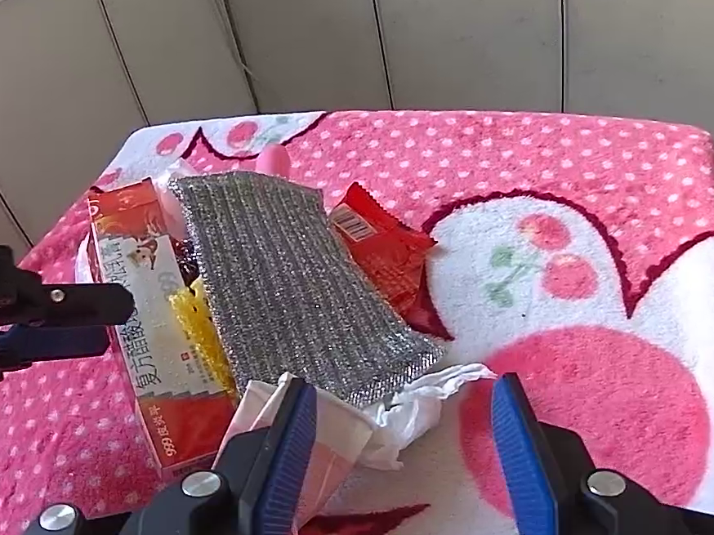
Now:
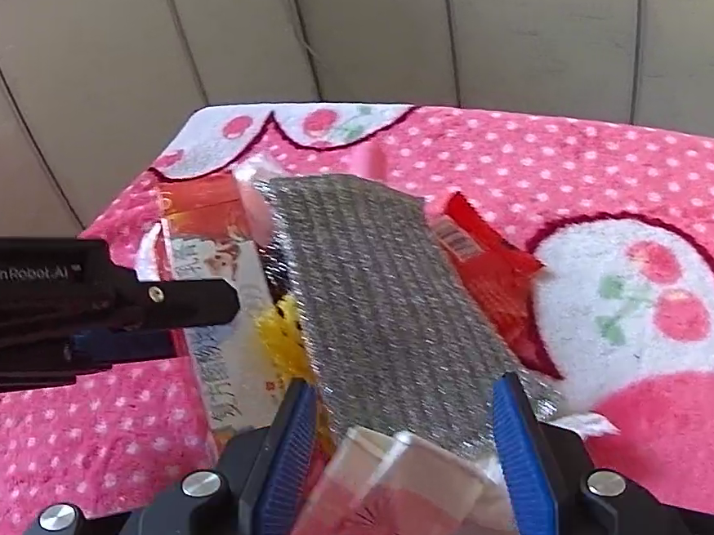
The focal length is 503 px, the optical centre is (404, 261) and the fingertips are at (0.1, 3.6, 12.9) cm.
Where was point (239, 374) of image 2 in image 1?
[159, 348]
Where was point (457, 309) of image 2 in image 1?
[344, 279]
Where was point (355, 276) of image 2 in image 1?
[251, 254]
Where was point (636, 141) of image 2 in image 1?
[531, 126]
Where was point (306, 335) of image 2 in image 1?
[211, 307]
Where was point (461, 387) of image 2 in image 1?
[347, 344]
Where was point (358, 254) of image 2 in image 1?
[254, 236]
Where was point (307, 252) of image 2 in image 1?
[209, 237]
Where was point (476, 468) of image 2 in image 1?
[365, 415]
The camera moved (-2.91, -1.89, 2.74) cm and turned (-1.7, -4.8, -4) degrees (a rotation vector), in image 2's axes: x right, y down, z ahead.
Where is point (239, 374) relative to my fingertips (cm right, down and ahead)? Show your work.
Same point in image 1: (159, 348)
Lens distortion: significant, but it mostly cancels in the depth
Corrected for the turn = (159, 348) rotated by (1.7, 4.8, 4) degrees = (205, 315)
Disparity in y = 315 - 374 = -59 px
Pixels from centre = 315 - 261 = 54 px
Depth = (focal length * move down - pixels from centre * move ahead) / disparity = (503 * (-1.89) - 54 * 2.74) / (-59) = (-950.67 - 147.96) / (-59) = -1098.63 / (-59) = 18.6 cm
Right of the camera ≈ -6.4 cm
Down from the camera ≈ 4.4 cm
From the fingertips = (right, down, depth) - fingertips = (-6.4, 4.4, 18.6) - (0.1, 3.6, 12.9) = (-6.5, 0.8, 5.7) cm
Between the fingers? no
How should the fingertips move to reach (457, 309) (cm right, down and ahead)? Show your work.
Same point in image 1: (344, 279)
Lens distortion: small
Corrected for the turn = (344, 279) rotated by (1.7, 4.8, 4) degrees = (386, 261)
Disparity in x = 386 - 457 = -71 px
Pixels from centre = 386 - 404 = -18 px
Depth = (focal length * move right - pixels from centre * move ahead) / disparity = (503 * (-2.91) - (-18) * 2.74) / (-71) = (-1463.73 - (-49.32)) / (-71) = -1414.41 / (-71) = 19.9 cm
Right of the camera = (x - centre x) * depth / focal length = (457 - 404) * 19.9 / 503 = 2.1 cm
Down from the camera = (y - centre y) * depth / focal length = (309 - 261) * 19.9 / 503 = 1.9 cm
From the fingertips = (right, down, depth) - fingertips = (2.1, 1.9, 19.9) - (0.1, 3.6, 12.9) = (2.0, -1.7, 7.0) cm
Between the fingers? no
